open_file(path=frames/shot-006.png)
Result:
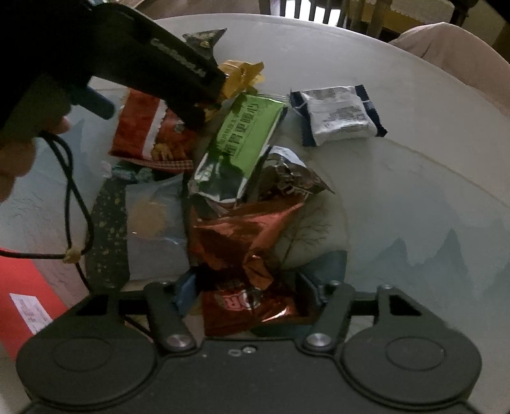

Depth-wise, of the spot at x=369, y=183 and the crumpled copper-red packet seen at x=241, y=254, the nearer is the crumpled copper-red packet seen at x=241, y=254.
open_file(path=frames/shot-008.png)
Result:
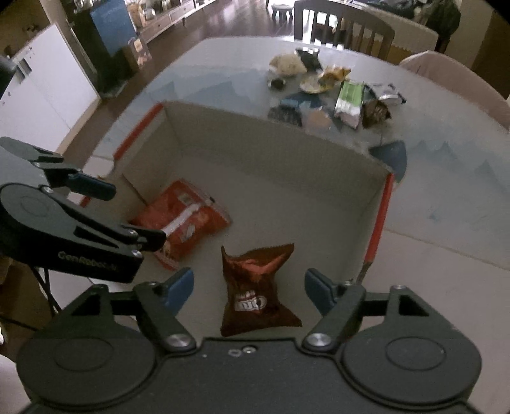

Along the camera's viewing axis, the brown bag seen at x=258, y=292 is 0.21m out.
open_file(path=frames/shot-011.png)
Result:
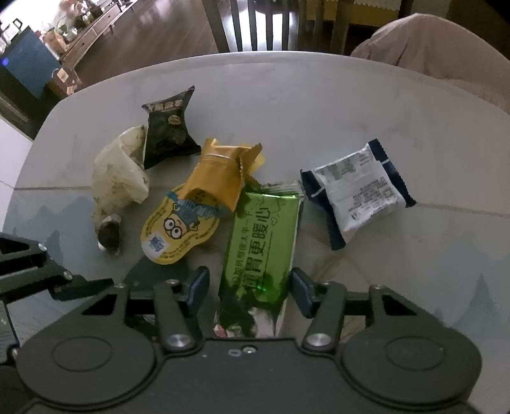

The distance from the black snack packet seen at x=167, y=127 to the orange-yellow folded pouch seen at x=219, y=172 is 0.08m.
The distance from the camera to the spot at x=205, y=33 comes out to 1.48m.
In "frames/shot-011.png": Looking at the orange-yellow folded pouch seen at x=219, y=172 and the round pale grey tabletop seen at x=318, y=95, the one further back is the round pale grey tabletop.
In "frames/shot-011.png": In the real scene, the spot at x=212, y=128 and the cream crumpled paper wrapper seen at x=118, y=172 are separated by 0.10m, point to point.
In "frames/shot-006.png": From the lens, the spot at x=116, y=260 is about 0.19m away.
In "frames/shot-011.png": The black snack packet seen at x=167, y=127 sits 0.19m from the camera.
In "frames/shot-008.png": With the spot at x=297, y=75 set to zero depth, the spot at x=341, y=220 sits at -0.13m.
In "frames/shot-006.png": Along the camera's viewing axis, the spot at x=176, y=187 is 0.19m out.
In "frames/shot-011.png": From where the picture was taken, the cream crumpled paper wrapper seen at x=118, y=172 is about 0.17m away.
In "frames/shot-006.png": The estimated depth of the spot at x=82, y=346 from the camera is 0.04m.
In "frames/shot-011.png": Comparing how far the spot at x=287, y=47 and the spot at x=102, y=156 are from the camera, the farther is the spot at x=287, y=47.
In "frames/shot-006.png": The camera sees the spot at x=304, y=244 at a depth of 0.18m.
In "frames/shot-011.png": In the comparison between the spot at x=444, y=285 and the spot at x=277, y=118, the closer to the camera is the spot at x=444, y=285.
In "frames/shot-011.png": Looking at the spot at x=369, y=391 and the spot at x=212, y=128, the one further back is the spot at x=212, y=128.
